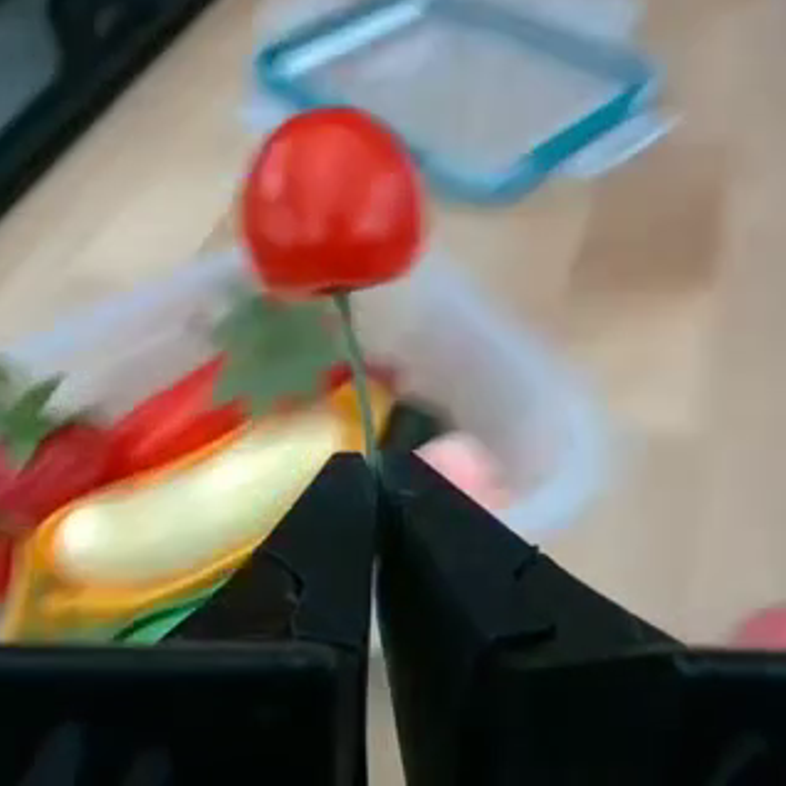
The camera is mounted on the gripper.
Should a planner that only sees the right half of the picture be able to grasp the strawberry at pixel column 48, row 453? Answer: No.
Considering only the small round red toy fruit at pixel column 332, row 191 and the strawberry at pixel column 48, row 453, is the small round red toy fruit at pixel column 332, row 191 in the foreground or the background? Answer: The foreground.
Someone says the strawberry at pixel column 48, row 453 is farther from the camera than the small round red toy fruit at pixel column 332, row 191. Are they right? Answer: Yes.
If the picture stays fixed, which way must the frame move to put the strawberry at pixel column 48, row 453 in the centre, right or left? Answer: Left.
